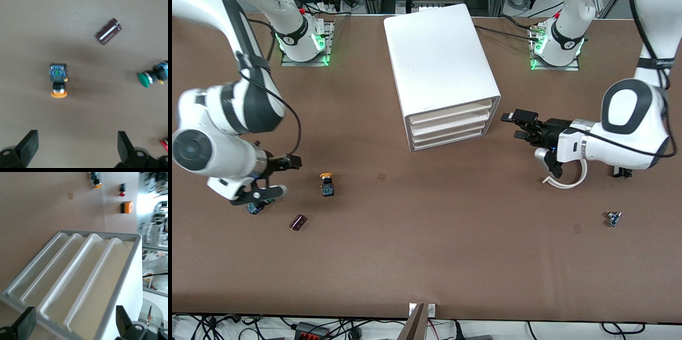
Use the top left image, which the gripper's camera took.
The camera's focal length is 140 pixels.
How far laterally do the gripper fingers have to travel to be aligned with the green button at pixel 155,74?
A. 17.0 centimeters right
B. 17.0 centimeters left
A. 17.0 centimeters right
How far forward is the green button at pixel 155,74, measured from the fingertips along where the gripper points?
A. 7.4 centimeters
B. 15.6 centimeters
B. 15.6 centimeters
